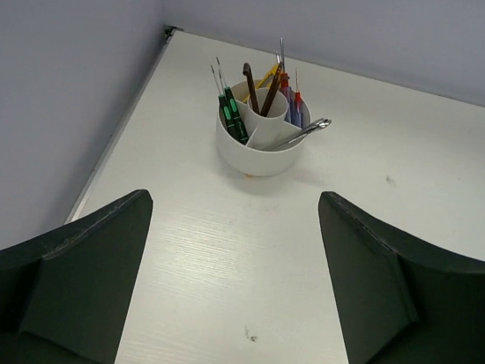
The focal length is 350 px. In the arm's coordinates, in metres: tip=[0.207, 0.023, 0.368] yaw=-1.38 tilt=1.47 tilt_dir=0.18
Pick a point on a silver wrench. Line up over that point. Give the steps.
Silver wrench: at (303, 134)
Spot straight below the gripper: (208, 323)
Error right in the picture: about 0.123 m
Error up in the picture: about 0.246 m
Picture right, in the arm's axes = (cos(yaw), sin(yaw)) = (cos(-1.38), sin(-1.38)) = (0.190, -0.982)
Picture up, in the arm's axes = (-sin(yaw), cos(yaw)) = (0.982, 0.190)
Move = error right * picture right + error up * picture up = 0.123 * (0.190, -0.982) + 0.246 * (0.982, 0.190) = (0.265, -0.074) m
Target = tip + move = (0.207, 0.023) + (0.265, -0.074) = (0.472, -0.051) m
Distance to move = sqrt(0.265^2 + (-0.074)^2) = 0.275 m
Lined up to begin with (within 0.02 m)? 0.275 >= 0.02, so no
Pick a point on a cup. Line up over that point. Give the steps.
Cup: at (256, 153)
Spot straight below the gripper: (208, 323)
Error right in the picture: about 0.052 m
Error up in the picture: about 0.211 m
Picture right, in the arm's axes = (cos(yaw), sin(yaw)) = (cos(-1.38), sin(-1.38)) = (0.190, -0.982)
Picture up, in the arm's axes = (-sin(yaw), cos(yaw)) = (0.982, 0.190)
Move = error right * picture right + error up * picture up = 0.052 * (0.190, -0.982) + 0.211 * (0.982, 0.190) = (0.217, -0.011) m
Target = tip + move = (0.207, 0.023) + (0.217, -0.011) = (0.424, 0.012) m
Distance to move = sqrt(0.217^2 + (-0.011)^2) = 0.217 m
Lined up to begin with (within 0.02 m)? 0.217 >= 0.02, so no
